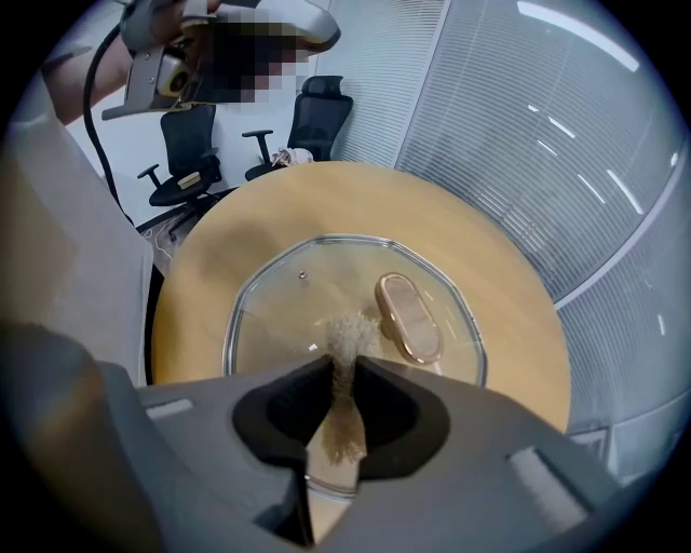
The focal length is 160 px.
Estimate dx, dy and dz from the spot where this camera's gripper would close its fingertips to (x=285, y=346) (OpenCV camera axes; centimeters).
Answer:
(-5.1, 1.5, 3.6)

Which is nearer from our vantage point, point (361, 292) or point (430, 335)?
point (430, 335)

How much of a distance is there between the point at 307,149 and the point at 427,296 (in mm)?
1313

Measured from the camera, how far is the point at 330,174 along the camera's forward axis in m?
0.416

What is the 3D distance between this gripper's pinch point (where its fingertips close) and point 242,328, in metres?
0.103

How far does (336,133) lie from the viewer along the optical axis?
0.929 metres

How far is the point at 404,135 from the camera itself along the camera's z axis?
688mm

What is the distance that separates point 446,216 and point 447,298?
0.306m

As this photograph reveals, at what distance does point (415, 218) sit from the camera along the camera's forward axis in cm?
34.9

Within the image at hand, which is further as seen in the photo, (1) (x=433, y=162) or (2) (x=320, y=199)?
(1) (x=433, y=162)

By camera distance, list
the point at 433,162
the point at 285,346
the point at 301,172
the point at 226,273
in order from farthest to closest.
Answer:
1. the point at 433,162
2. the point at 301,172
3. the point at 226,273
4. the point at 285,346

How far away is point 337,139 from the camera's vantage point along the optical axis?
3.615 feet

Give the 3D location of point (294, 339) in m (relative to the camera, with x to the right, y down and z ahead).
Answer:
(-0.051, 0.063, 0.148)

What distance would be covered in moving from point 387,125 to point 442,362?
114.4 centimetres

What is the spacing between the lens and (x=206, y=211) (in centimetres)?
116.1

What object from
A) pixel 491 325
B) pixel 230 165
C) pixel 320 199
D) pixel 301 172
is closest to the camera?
pixel 491 325

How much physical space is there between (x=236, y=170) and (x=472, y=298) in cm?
204.7

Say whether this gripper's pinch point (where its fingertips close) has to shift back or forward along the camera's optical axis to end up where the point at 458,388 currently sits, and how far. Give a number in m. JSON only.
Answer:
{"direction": "back", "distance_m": 0.051}

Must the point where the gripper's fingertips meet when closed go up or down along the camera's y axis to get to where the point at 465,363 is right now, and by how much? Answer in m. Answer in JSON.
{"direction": "down", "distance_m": 0.057}

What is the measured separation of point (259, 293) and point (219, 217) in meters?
0.182

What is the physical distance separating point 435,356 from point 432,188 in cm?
66.6

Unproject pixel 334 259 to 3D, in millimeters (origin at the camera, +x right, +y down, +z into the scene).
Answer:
(-17, -20, 220)

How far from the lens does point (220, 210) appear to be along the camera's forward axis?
0.802 ft

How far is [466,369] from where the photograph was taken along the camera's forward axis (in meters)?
0.156

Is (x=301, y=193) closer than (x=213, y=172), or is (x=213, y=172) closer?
(x=301, y=193)

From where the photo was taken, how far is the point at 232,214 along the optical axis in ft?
0.794

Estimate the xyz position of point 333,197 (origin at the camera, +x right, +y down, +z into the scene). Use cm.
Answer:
(-2.9, -16.6, 33.1)
